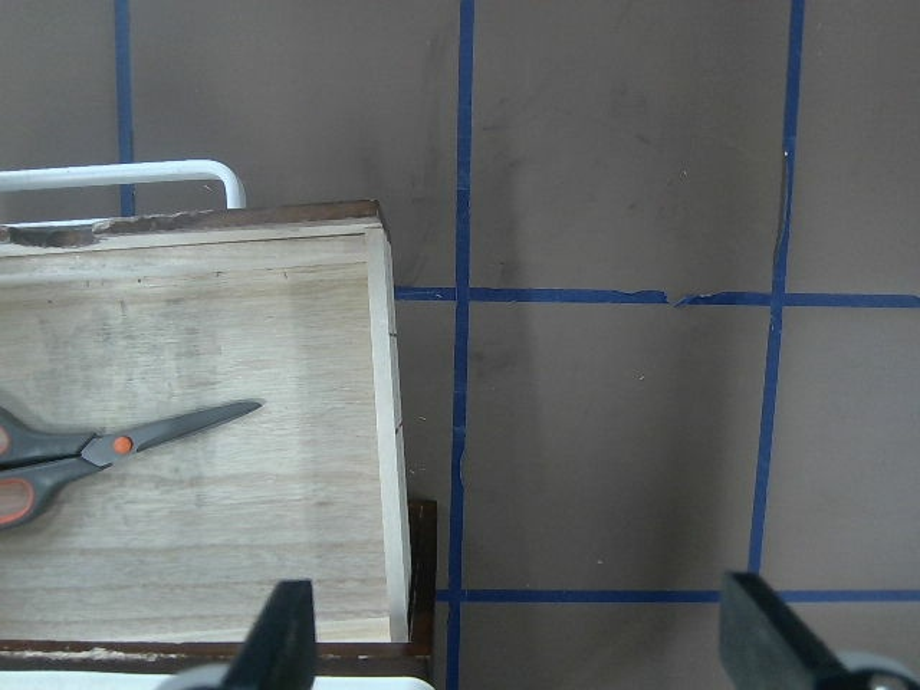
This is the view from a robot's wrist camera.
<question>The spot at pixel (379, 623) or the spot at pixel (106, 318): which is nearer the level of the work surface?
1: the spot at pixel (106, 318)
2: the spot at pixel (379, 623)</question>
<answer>1</answer>
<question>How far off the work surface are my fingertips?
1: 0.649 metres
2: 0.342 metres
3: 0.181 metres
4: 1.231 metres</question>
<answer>2</answer>
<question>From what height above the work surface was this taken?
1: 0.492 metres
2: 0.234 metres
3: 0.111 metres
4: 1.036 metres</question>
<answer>1</answer>
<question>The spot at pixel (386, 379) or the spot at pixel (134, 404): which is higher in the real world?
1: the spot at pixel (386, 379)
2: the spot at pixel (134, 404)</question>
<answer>1</answer>
